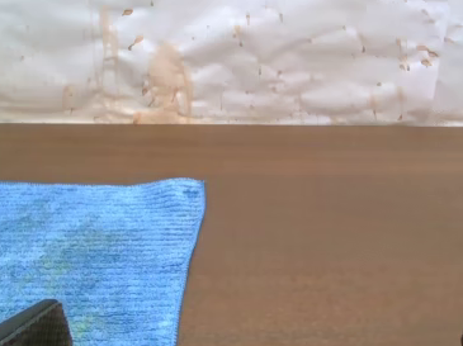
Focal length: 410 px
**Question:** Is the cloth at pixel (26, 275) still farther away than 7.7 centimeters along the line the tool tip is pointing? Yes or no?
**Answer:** yes

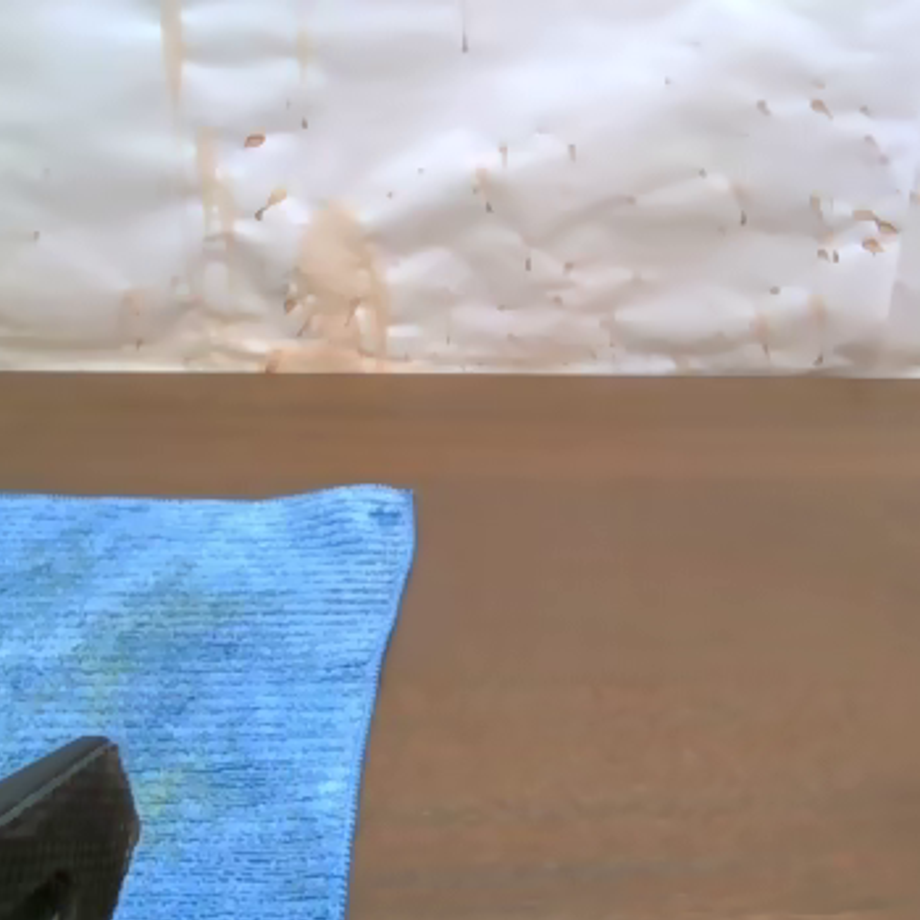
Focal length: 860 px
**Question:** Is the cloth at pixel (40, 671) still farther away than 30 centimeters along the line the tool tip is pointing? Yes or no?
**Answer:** no

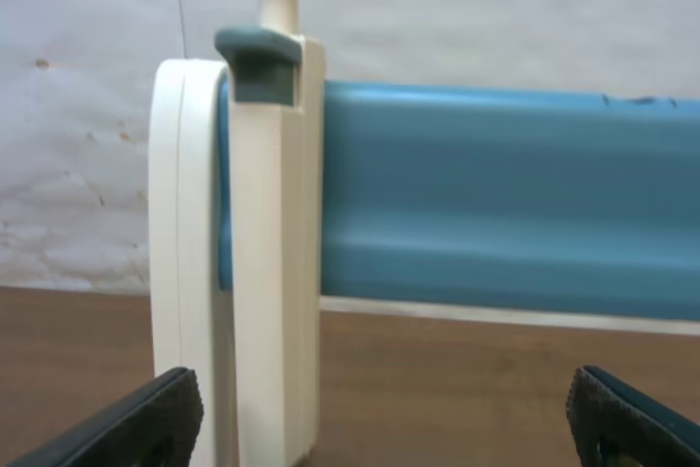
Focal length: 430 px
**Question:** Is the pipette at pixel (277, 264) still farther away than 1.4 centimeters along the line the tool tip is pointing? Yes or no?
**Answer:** yes

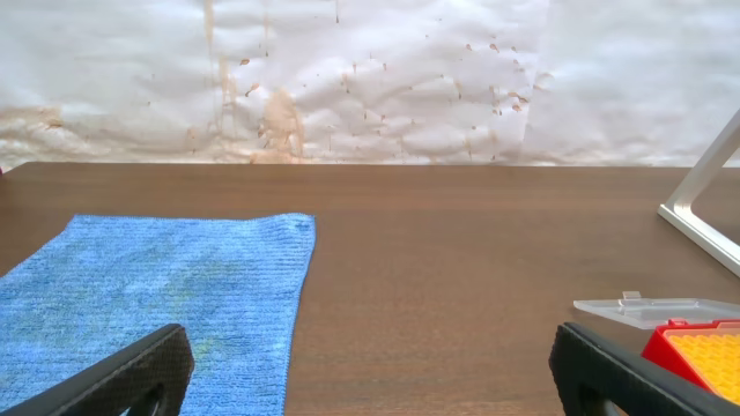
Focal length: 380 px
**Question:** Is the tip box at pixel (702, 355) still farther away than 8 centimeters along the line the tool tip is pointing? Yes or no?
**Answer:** yes

